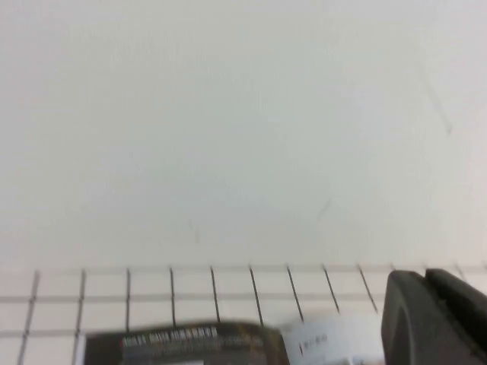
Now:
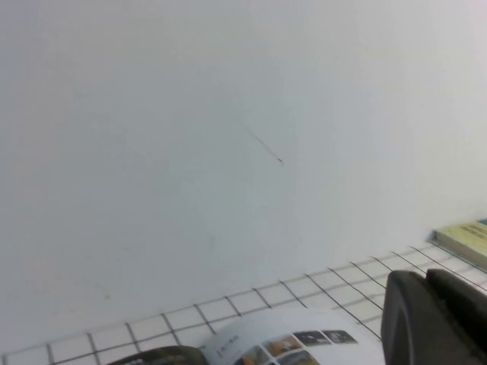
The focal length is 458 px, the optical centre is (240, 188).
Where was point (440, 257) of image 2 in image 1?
out of view
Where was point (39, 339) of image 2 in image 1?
[122, 264]
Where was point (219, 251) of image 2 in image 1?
[331, 224]
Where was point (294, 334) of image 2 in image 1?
hidden
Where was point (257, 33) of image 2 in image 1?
out of view
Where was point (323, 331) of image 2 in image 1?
hidden
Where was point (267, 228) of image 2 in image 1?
[396, 212]
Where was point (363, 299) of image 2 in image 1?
out of view
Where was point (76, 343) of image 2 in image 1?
[157, 278]
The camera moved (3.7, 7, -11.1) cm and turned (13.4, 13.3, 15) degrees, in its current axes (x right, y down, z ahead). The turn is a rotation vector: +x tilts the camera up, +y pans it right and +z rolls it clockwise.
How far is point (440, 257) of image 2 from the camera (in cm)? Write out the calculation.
Match in image 1: out of view, so can't triangulate
Depth ≈ 83.4 cm
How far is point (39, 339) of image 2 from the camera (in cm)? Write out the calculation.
Match in image 1: (122, 264)
Lens distortion: small
Corrected for the turn = (122, 264) rotated by (-13.4, -13.3, -15) degrees = (29, 443)
Parallax in y = 443 − 339 = 104 px
Pixels from centre = 443 − 188 = 255 px
Depth = (focal length × move down − pixels from centre × move ahead) / parallax = (458 × 7 − 255 × (-11.1)) / 104 = (3206 − (-2830.5)) / 104 = 6036.5 / 104 = 58.0 cm
